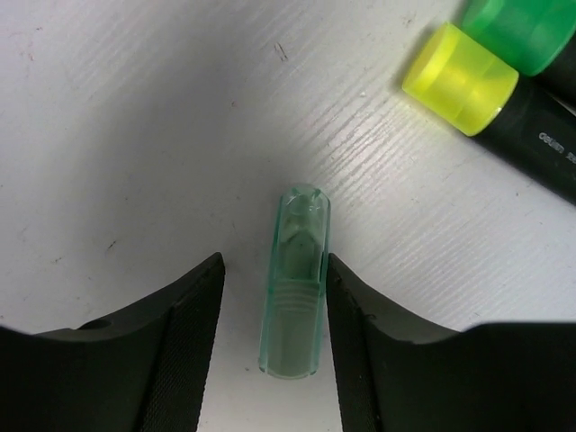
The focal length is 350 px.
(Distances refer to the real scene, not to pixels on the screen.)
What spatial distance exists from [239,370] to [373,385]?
111 mm

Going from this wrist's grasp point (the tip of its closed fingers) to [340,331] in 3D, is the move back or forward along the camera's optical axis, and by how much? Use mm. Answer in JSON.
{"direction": "back", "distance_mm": 44}

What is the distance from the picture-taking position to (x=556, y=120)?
126mm

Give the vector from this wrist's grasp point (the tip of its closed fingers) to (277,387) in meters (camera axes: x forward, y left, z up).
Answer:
(0.020, -0.001, -0.064)

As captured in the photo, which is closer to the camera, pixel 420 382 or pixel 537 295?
pixel 420 382

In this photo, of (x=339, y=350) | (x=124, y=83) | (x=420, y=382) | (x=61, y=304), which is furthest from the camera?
(x=61, y=304)

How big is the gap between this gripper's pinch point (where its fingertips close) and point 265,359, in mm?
44

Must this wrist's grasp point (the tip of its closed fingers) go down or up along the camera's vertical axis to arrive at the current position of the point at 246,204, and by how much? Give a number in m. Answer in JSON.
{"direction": "up", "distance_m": 0.023}

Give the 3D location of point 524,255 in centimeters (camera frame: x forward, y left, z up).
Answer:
(15.6, -10.5, -1.5)

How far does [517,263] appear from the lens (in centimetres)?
15.7

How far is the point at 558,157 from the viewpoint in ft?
0.426

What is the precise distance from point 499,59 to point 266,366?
149 millimetres

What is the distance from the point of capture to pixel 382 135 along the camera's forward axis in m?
0.138

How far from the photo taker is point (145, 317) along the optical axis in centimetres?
8.2

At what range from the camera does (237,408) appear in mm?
171

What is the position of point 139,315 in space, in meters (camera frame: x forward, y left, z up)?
(0.084, 0.035, -0.022)

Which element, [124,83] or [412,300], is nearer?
[124,83]

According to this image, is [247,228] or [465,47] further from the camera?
[247,228]

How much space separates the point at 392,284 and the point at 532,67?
9.7cm

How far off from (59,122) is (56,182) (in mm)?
23

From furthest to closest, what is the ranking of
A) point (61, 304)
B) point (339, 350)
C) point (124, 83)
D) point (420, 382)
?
1. point (61, 304)
2. point (124, 83)
3. point (339, 350)
4. point (420, 382)

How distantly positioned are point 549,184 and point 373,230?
71mm

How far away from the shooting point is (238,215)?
144 millimetres

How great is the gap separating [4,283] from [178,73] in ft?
0.378

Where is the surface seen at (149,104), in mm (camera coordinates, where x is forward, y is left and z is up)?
(131, 52, 43)

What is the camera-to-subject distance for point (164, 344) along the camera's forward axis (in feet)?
0.255

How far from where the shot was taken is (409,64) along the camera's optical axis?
5.15 inches
